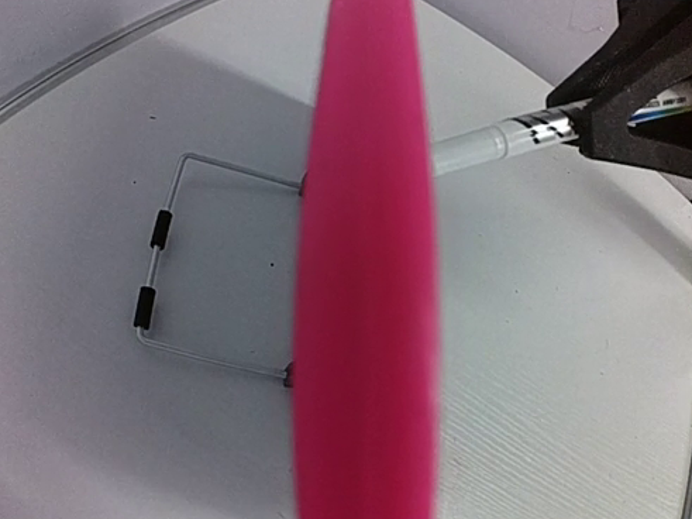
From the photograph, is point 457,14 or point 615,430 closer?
point 615,430

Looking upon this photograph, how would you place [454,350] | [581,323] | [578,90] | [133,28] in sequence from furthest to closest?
1. [133,28]
2. [581,323]
3. [454,350]
4. [578,90]

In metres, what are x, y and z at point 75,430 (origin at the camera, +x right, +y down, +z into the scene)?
(-0.163, 0.101, 0.244)

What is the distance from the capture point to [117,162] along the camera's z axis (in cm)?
34.8

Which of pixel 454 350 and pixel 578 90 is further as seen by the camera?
pixel 454 350

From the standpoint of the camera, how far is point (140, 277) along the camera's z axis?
12.12 inches

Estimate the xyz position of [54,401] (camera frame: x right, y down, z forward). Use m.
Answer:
(-0.179, 0.086, 0.248)

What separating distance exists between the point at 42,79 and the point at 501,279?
18.16 inches

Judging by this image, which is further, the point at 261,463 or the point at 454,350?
the point at 454,350

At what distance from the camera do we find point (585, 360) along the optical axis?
0.386m

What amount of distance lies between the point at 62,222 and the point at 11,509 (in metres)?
0.199

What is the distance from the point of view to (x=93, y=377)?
0.868ft

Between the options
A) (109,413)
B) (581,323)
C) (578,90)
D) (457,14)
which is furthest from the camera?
(457,14)

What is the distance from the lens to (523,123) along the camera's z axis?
0.119m

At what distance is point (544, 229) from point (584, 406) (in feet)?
0.604

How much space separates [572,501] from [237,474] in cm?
25.2

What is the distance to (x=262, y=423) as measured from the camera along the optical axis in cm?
28.4

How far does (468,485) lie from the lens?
0.298 metres

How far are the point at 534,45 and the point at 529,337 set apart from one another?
0.474 meters

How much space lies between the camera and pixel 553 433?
0.339 m

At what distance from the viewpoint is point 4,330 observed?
257 millimetres

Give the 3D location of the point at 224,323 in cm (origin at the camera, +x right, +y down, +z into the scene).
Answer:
(-8.0, 4.2, 31.0)

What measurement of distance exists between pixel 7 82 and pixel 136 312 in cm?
27.0
